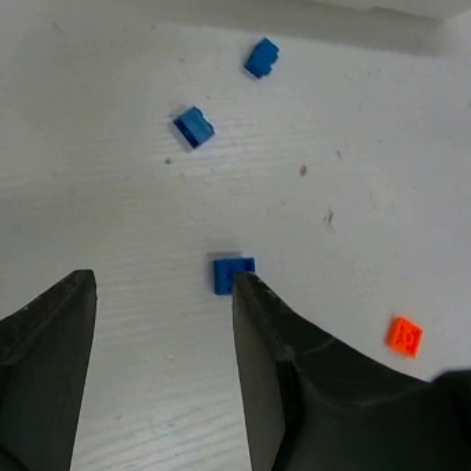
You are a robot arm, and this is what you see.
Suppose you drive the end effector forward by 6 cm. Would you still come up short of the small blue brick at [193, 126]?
Yes

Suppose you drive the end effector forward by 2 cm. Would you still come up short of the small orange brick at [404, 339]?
Yes

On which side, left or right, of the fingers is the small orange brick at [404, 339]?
right

